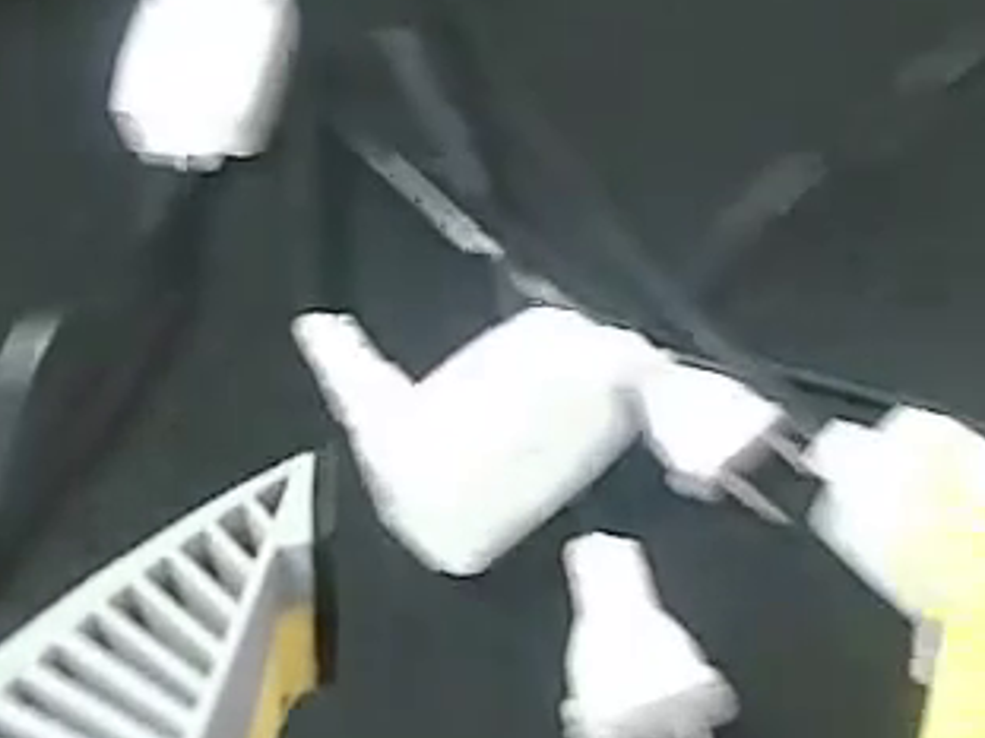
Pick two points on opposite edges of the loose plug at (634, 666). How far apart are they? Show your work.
Real size ≈ 2.6 cm
Endpoints: (562, 714), (690, 631)
Size in pixels = √((690 - 562)² + (714 - 631)²) = 153 px
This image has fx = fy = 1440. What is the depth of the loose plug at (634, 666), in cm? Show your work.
Depth = focal length × real size / size in pixels = 1440 × 2.6 / 153 = 24.5 cm
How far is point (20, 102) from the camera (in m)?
0.35
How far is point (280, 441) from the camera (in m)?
0.29
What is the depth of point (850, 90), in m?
0.33
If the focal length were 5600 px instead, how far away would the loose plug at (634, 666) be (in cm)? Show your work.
Depth = focal length × real size / size in pixels = 5600 × 2.6 / 153 = 95.2 cm
